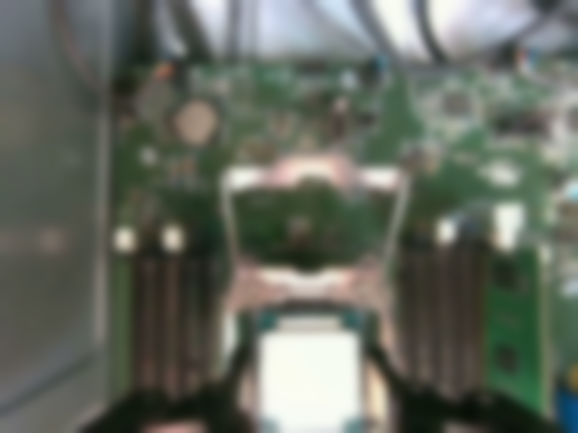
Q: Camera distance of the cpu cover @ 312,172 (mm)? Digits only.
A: 162
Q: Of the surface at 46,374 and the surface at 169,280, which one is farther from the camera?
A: surface at 169,280
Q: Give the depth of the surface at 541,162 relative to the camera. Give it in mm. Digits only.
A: 167
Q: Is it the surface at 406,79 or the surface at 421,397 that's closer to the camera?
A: surface at 421,397
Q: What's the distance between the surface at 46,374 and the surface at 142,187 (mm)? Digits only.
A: 84
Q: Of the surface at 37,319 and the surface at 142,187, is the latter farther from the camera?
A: Yes.
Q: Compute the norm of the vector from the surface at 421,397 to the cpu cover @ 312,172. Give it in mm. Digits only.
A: 99
